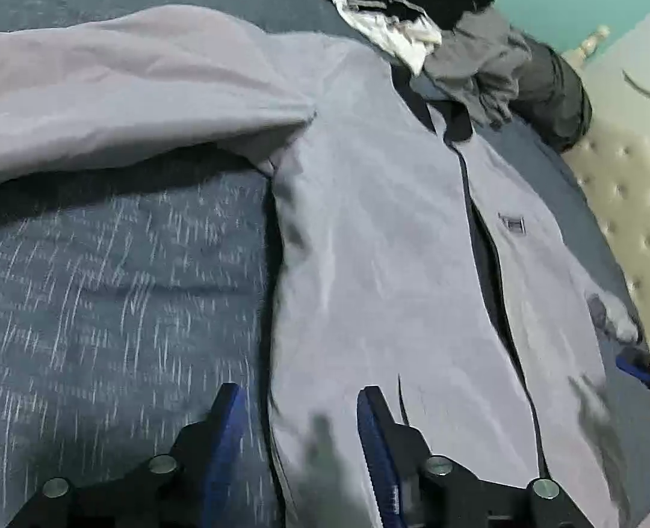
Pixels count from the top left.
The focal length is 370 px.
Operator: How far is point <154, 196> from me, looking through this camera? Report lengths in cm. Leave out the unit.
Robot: 17.2
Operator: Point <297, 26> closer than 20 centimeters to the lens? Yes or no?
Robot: no
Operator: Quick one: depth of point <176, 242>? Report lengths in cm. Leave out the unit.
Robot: 16.7
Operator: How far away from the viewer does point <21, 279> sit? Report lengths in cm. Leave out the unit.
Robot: 11.0
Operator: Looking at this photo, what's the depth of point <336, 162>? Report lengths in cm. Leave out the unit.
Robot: 23.1
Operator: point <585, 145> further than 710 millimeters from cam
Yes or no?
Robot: yes
